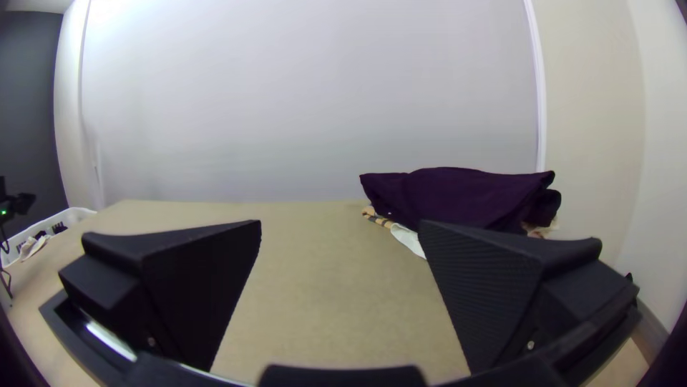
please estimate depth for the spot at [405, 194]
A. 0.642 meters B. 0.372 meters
B
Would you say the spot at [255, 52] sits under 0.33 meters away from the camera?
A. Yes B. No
B
